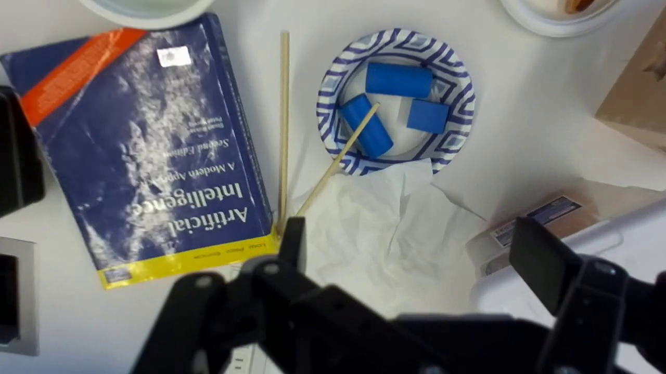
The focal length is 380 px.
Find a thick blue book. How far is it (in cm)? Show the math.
Pixel: (156, 156)
Endpoints: (107, 32), (172, 275)
Size in the image = √((172 − 107)² + (275 − 32)²) = 252 px
Actual size ≈ 23.6 cm
Depth = focal length × actual size ÷ size in the image = 380 × 23.6 ÷ 252 = 35.6 cm
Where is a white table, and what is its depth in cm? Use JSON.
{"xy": [499, 114], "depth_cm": 40.7}
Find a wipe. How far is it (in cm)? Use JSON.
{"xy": [384, 233], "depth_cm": 44.8}
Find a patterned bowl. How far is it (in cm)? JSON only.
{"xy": [328, 98], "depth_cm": 36.0}
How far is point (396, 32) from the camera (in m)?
0.342
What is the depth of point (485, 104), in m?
0.403
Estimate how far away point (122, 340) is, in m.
0.481
